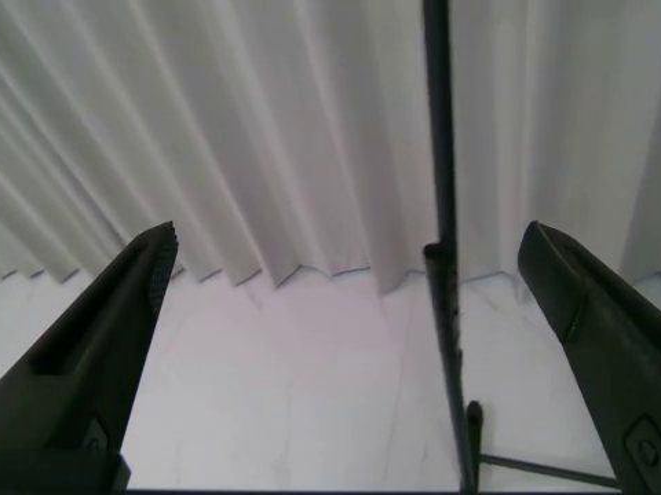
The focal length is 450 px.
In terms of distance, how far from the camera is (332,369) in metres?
1.250

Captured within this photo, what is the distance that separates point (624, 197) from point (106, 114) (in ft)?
4.332

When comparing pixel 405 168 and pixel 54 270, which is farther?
pixel 54 270

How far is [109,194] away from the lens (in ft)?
4.576

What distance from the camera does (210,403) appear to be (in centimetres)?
125.4

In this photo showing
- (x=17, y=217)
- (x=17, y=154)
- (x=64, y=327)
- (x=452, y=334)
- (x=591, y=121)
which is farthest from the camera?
(x=17, y=217)

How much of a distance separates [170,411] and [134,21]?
1036 mm

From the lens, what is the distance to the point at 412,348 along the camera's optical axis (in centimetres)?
124.6

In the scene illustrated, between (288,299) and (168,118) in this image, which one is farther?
(288,299)

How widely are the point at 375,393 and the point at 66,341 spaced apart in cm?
109.8

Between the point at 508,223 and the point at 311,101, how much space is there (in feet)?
1.996

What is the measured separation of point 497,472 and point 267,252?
2.867 ft

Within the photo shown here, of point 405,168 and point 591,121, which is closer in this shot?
point 591,121

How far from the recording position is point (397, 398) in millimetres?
1149

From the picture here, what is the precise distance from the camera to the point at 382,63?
100.9 cm

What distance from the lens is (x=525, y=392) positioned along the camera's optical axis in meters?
1.089

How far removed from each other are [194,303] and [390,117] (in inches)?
36.85

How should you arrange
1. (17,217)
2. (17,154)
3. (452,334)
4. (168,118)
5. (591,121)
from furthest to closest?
(17,217) → (17,154) → (168,118) → (591,121) → (452,334)

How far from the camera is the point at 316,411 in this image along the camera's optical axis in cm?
116.7

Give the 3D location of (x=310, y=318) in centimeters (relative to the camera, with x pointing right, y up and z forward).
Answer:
(-6.5, -22.6, 139.9)

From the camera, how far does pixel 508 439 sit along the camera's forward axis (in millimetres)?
1022

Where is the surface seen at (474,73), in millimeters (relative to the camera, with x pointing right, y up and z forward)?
(307, 373, 962)

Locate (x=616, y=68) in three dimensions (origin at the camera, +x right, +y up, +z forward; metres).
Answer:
(0.553, 0.348, 0.876)
